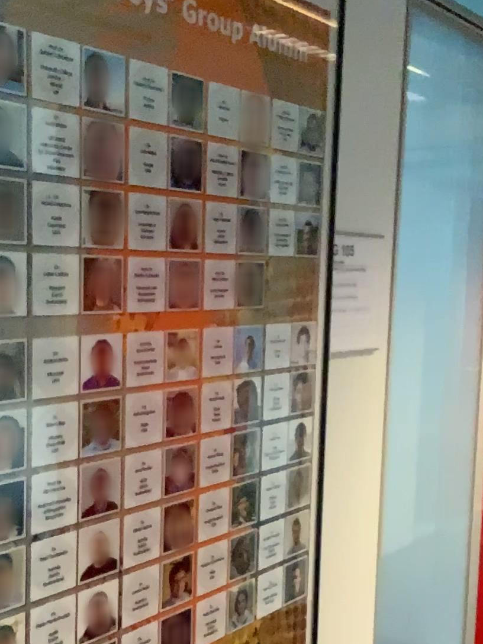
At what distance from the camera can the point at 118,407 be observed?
120 cm

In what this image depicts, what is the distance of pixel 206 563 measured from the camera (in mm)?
1372

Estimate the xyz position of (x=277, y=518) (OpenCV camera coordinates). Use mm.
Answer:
(59, 316, 1514)

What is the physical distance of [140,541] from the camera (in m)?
1.25

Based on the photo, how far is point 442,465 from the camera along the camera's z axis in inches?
83.8

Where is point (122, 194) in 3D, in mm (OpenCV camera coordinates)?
(-146, -157, 1187)

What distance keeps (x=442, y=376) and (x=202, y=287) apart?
35.9 inches

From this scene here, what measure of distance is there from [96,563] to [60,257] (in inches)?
15.3

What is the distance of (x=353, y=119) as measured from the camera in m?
1.66

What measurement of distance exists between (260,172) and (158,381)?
14.3 inches

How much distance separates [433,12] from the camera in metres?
1.89

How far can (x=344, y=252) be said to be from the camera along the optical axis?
165 cm

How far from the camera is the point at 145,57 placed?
3.95 feet

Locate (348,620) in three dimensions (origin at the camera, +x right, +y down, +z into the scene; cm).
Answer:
(20, 57, 178)

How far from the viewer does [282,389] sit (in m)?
1.50
